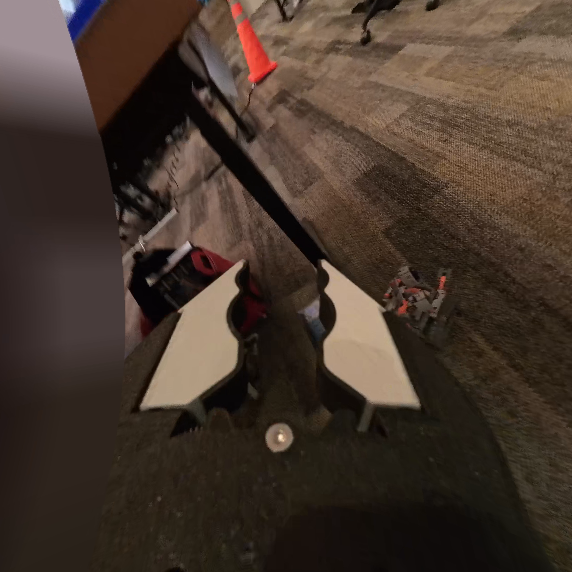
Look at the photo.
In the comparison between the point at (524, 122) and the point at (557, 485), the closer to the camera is the point at (557, 485).
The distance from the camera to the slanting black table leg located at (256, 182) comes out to 577 mm.
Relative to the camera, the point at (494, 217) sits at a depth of 640 mm.
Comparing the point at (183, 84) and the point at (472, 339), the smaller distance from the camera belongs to the point at (183, 84).
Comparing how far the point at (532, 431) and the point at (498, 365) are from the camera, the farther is the point at (498, 365).
